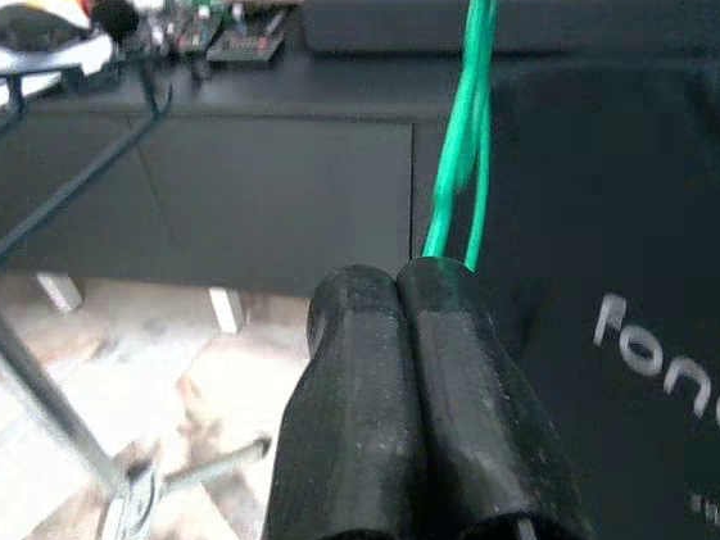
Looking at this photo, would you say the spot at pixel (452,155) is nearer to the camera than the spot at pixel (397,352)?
No.

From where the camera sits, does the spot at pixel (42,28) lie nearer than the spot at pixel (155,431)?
Yes.

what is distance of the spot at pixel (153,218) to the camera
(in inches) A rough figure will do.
Approx. 31 in.

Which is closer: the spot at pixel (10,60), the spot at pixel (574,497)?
The spot at pixel (574,497).

